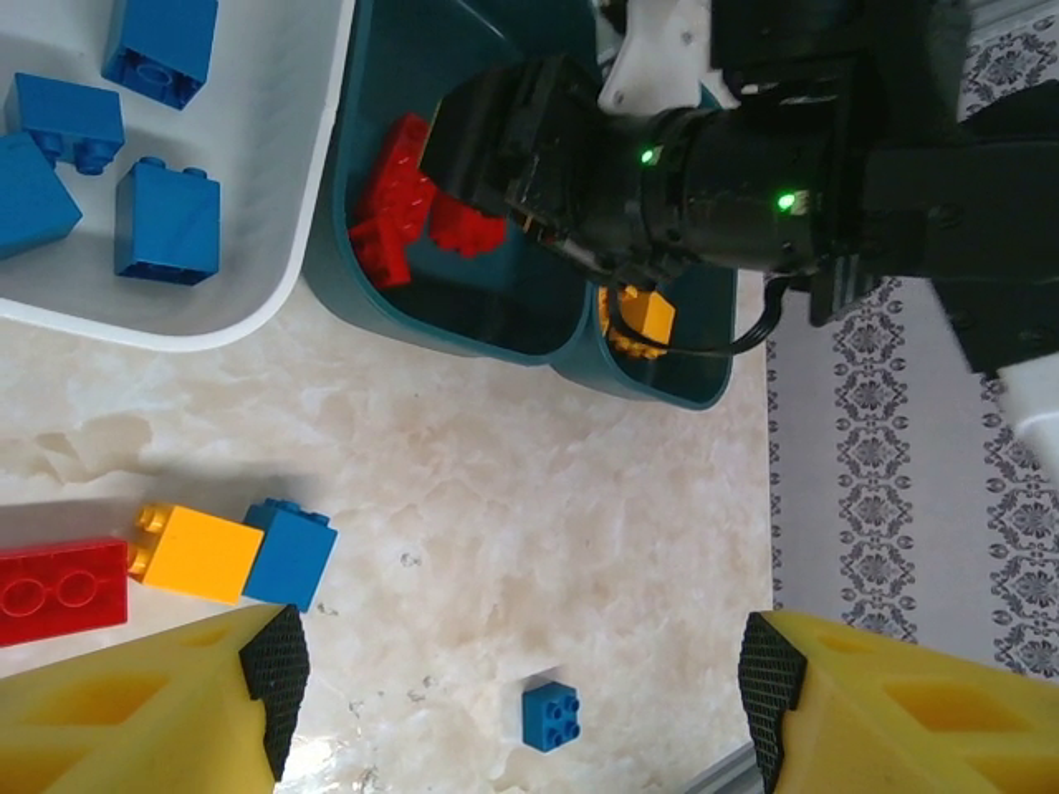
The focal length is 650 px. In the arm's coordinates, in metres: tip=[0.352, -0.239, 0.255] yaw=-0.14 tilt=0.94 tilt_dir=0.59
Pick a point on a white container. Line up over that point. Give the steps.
White container: at (255, 128)
Going straight down, the gripper lands at: (112, 537)
Error right in the picture ≈ 0.047 m
Error up in the picture ≈ 0.185 m
Picture right, in the arm's axes = (cos(yaw), sin(yaw)) = (cos(-0.14), sin(-0.14)) = (0.990, -0.140)
Picture up, in the arm's axes = (-sin(yaw), cos(yaw)) = (0.140, 0.990)
Move = error right × picture right + error up × picture up = 0.047 × (0.990, -0.140) + 0.185 × (0.140, 0.990) = (0.072, 0.177) m
Goal = tip + move = (0.352, -0.239) + (0.072, 0.177) = (0.424, -0.062) m
Distance to move = √(0.072² + 0.177²) = 0.191 m
Lined up before moving (within 0.02 m)? 0.191 ≥ 0.02, so no
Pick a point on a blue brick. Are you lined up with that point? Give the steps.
Blue brick: at (300, 538)
Going straight down, the gripper lands at: (112, 537)
Error right in the picture ≈ 0.071 m
Error up in the picture ≈ -0.003 m
Picture right, in the arm's axes = (cos(yaw), sin(yaw)) = (cos(-0.14), sin(-0.14)) = (0.990, -0.140)
Picture up, in the arm's axes = (-sin(yaw), cos(yaw)) = (0.140, 0.990)
Move = error right × picture right + error up × picture up = 0.071 × (0.990, -0.140) + (-0.003) × (0.140, 0.990) = (0.070, -0.013) m
Goal = tip + move = (0.352, -0.239) + (0.070, -0.013) = (0.422, -0.252) m
Distance to move = √(0.070² + (-0.013)²) = 0.071 m
Lined up (within 0.02 m)? 0.071 ≥ 0.02, so no
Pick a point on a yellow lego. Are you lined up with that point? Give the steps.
Yellow lego: at (192, 553)
Going straight down, the gripper lands at: (112, 537)
Error right in the picture ≈ 0.026 m
Error up in the picture ≈ -0.006 m
Picture right, in the arm's axes = (cos(yaw), sin(yaw)) = (cos(-0.14), sin(-0.14)) = (0.990, -0.140)
Picture up, in the arm's axes = (-sin(yaw), cos(yaw)) = (0.140, 0.990)
Move = error right × picture right + error up × picture up = 0.026 × (0.990, -0.140) + (-0.006) × (0.140, 0.990) = (0.025, -0.010) m
Goal = tip + move = (0.352, -0.239) + (0.025, -0.010) = (0.377, -0.249) m
Distance to move = √(0.025² + (-0.010)²) = 0.027 m
Lined up (within 0.02 m)? 0.027 ≥ 0.02, so no
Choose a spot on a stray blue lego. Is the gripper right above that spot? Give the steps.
Stray blue lego: at (71, 119)
Going straight down, the gripper lands at: (112, 537)
Error right in the picture ≈ -0.027 m
Error up in the picture ≈ 0.152 m
Picture right, in the arm's axes = (cos(yaw), sin(yaw)) = (cos(-0.14), sin(-0.14)) = (0.990, -0.140)
Picture up, in the arm's axes = (-sin(yaw), cos(yaw)) = (0.140, 0.990)
Move = error right × picture right + error up × picture up = -0.027 × (0.990, -0.140) + 0.152 × (0.140, 0.990) = (-0.005, 0.154) m
Goal = tip + move = (0.352, -0.239) + (-0.005, 0.154) = (0.347, -0.085) m
Distance to move = √((-0.005)² + 0.154²) = 0.154 m
Lined up (within 0.02 m)? 0.154 ≥ 0.02, so no
